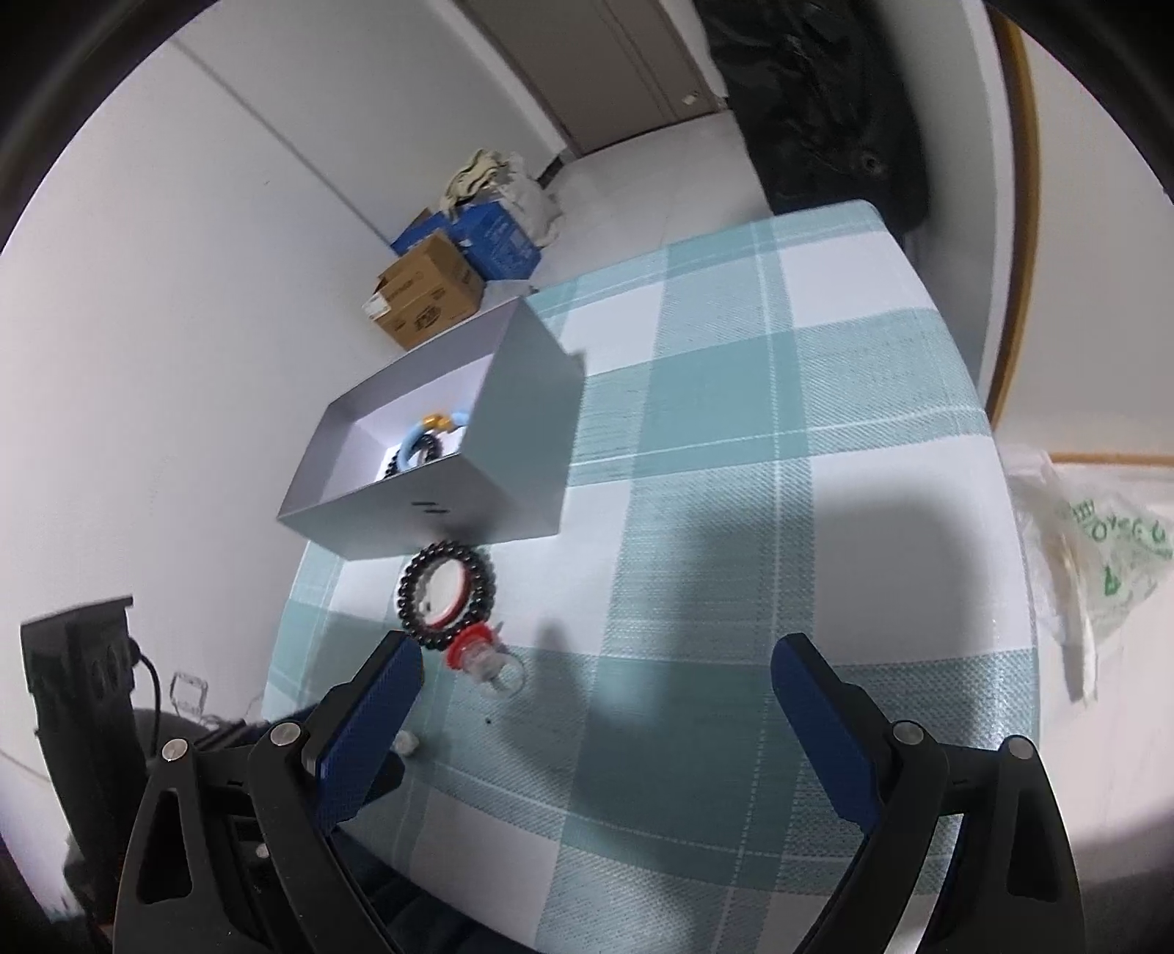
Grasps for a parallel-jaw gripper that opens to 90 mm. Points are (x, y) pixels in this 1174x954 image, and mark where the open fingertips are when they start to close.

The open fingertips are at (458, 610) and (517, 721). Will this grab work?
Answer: No

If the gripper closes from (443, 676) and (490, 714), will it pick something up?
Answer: No

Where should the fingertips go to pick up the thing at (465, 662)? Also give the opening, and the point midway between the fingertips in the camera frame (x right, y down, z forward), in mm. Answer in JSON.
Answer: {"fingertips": [[479, 722], [491, 592]], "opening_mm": 57, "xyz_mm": [-47, 61, 176]}

